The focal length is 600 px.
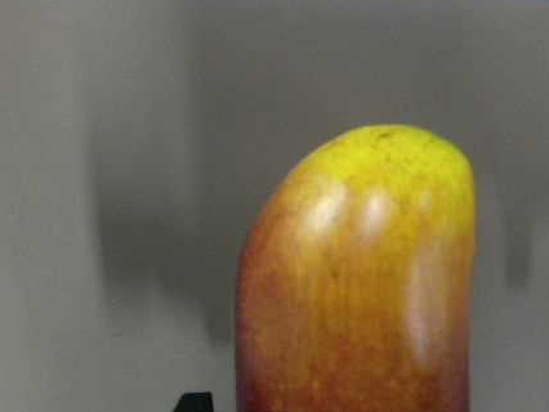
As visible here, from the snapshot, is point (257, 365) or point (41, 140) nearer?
point (257, 365)

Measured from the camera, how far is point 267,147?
178mm

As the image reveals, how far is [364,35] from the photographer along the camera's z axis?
170mm

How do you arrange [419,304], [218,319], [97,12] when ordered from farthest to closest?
[218,319], [97,12], [419,304]

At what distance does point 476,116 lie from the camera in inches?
6.84

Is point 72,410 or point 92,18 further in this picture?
point 72,410

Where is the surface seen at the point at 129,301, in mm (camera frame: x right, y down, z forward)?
(-44, 30, 191)

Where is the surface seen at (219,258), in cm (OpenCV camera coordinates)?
(-1.7, 1.6, 18.7)

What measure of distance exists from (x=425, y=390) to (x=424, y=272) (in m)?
0.03

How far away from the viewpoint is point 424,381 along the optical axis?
0.14m

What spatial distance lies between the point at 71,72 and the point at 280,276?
0.277 ft

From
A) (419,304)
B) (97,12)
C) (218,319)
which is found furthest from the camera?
(218,319)

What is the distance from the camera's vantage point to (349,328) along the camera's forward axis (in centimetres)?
13.8

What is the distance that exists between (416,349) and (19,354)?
0.417ft

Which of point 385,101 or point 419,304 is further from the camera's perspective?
point 385,101

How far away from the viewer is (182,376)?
197 mm

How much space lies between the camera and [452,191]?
0.468 feet

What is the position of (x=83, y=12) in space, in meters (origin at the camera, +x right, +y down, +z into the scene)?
(-0.052, -0.053, 0.171)

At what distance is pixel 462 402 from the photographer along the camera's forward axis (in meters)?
0.15

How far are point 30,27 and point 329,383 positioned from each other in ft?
0.41

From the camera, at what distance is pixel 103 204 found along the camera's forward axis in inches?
7.25

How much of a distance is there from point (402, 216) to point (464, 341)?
39 mm

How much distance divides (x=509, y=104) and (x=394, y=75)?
36mm
